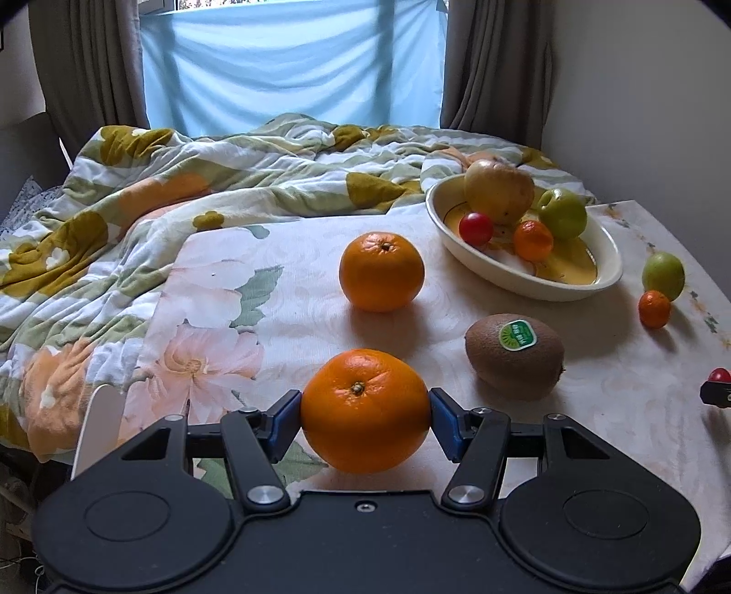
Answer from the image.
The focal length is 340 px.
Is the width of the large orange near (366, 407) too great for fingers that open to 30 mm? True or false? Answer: true
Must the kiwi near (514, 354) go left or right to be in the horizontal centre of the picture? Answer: left
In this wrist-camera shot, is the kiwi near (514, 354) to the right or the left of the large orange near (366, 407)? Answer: right
